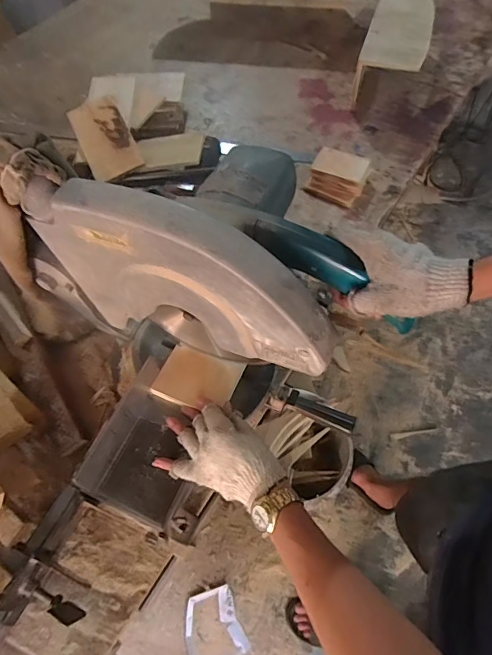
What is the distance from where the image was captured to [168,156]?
0.849 meters

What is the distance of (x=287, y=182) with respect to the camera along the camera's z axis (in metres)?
0.542

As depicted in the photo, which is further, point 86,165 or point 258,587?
point 258,587

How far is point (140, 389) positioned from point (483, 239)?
1.614 meters

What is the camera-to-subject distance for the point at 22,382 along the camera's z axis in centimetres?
63.7

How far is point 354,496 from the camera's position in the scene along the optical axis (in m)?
1.304

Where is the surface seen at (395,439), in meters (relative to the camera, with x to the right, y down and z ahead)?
(0.480, 0.361, 1.381)

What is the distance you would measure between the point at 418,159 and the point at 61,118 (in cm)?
80.2

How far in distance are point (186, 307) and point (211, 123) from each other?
68.7 centimetres

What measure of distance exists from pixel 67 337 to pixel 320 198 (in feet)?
1.784

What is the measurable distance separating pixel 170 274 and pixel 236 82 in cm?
83.4

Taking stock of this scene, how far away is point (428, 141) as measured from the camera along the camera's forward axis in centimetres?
93.1

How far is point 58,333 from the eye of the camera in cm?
67.8

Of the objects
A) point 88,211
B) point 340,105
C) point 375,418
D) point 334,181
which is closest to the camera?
point 88,211

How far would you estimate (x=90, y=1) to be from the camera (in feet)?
4.052

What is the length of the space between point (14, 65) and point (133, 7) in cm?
39.8

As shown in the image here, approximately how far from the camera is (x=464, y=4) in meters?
1.174

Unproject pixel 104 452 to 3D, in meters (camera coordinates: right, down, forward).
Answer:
(-0.178, 0.157, 0.541)

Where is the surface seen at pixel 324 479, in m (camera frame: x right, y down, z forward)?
(0.197, 0.382, 1.078)

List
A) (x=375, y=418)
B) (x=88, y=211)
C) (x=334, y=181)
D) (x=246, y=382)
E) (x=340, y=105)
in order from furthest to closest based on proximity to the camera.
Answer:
(x=375, y=418), (x=340, y=105), (x=334, y=181), (x=246, y=382), (x=88, y=211)

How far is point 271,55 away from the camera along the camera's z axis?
43.87 inches

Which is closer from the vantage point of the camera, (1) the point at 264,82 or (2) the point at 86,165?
(2) the point at 86,165

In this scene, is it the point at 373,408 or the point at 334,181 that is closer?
the point at 334,181
